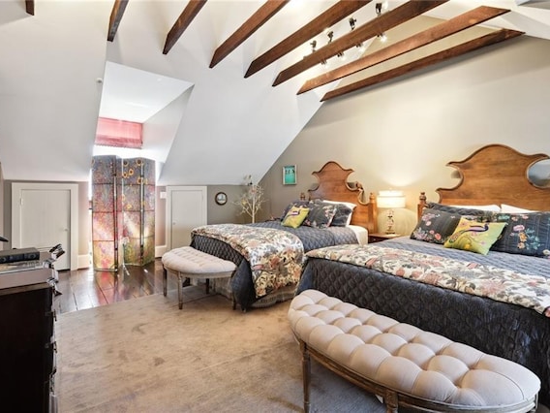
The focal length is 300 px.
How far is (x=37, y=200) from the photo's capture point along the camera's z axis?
476cm

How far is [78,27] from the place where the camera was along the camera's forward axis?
2.94 metres

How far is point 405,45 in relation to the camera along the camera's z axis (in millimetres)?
3481

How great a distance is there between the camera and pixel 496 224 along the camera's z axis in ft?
8.32

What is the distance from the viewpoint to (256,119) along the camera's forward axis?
5045mm

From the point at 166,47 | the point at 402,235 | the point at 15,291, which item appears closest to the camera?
the point at 15,291

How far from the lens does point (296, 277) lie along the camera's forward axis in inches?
132

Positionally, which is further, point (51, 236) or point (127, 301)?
point (51, 236)

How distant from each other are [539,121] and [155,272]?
516 cm

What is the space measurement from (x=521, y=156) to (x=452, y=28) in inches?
58.2

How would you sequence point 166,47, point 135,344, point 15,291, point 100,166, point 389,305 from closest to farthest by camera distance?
1. point 15,291
2. point 389,305
3. point 135,344
4. point 166,47
5. point 100,166

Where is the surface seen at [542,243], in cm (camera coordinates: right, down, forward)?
(212, 29, 231)

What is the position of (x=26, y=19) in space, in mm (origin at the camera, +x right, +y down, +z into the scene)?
(-2168, -1631, 2752)

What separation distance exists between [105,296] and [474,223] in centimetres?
406

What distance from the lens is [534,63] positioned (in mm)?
2947

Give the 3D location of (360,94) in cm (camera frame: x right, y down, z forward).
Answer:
(133, -173, 464)

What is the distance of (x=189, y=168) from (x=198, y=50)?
2.36 meters

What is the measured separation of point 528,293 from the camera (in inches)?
56.0

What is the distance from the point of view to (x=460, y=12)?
2.98 meters

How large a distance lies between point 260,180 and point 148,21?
392 centimetres

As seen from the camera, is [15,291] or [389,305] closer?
[15,291]

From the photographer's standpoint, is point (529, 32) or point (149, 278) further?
point (149, 278)

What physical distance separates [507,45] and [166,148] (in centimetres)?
475
